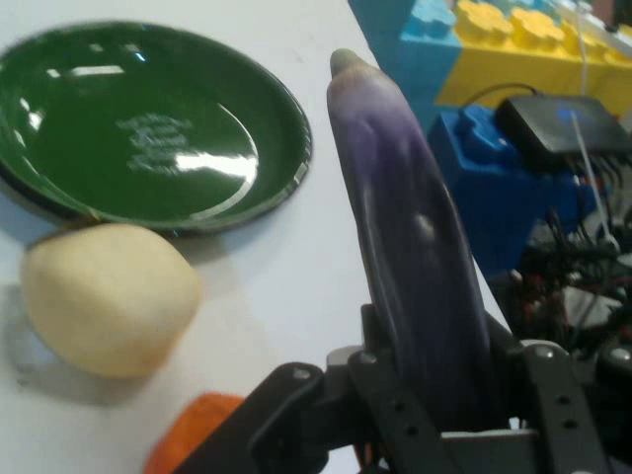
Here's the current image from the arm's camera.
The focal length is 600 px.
The depth of point 162,390 is 0.320 metres.
As for the green plate near 148,138 and point 521,280, the farther away is point 521,280.
Straight-line distance, the eggplant near 415,258 to the green plate near 148,138: 0.331 metres.
The distance from the camera to point 21,348 minus the distance to the eggplant near 415,258 comes out to 0.157 metres.
Point 397,189 has a depth from the camera of 0.158 metres.
A straight line from point 30,429 to point 521,280 would be 0.635 metres long.
The camera sees point 481,110 at a depth of 1.033 metres.
Seen from the camera, point 30,429 lies at a depth of 0.287 metres.
